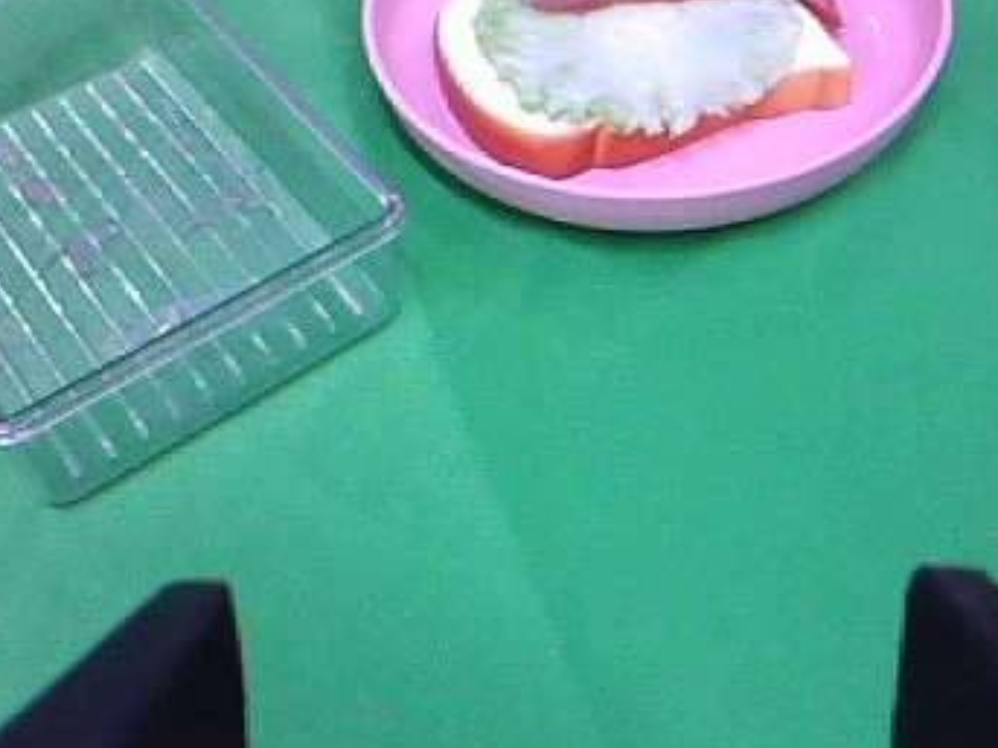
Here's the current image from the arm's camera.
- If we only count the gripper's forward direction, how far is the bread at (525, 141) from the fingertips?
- 37.5 cm
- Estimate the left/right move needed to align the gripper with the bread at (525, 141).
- left by 0.7 cm
